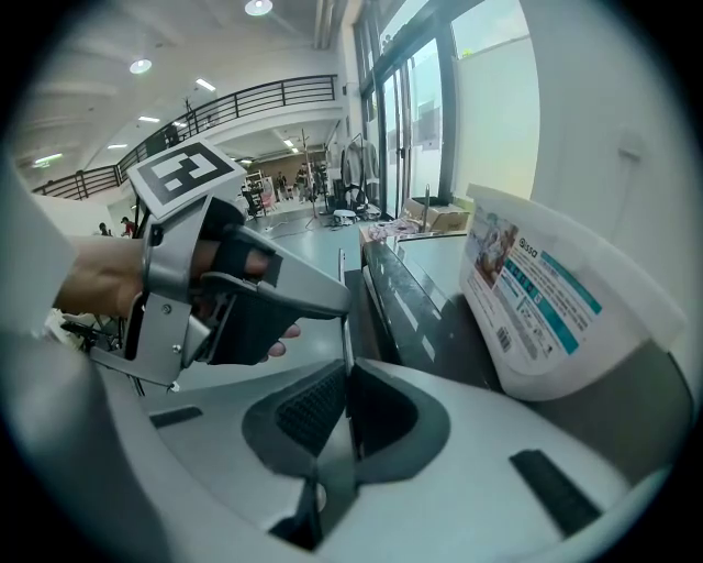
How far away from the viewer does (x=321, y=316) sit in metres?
0.116

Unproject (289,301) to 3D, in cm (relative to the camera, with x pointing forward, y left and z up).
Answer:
(9.6, 3.6, -1.4)

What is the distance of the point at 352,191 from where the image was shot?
3050 millimetres

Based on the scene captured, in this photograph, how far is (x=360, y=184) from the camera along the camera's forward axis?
2.748 meters

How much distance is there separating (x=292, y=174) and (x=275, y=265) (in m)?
5.748

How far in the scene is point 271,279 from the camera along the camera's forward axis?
91mm

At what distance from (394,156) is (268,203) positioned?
4.160m

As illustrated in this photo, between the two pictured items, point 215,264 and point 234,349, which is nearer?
point 215,264

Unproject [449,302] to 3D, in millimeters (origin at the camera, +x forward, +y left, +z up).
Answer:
(144, -96, -23)

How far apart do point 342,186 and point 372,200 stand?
0.745 metres

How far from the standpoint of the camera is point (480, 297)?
0.341 ft

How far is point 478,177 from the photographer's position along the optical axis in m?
0.977

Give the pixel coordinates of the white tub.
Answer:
[549, 297]

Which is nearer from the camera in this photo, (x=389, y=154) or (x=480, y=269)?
(x=480, y=269)

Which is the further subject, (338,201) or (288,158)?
(288,158)

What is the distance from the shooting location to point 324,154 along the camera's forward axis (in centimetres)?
433.6

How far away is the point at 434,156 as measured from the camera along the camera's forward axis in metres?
1.357
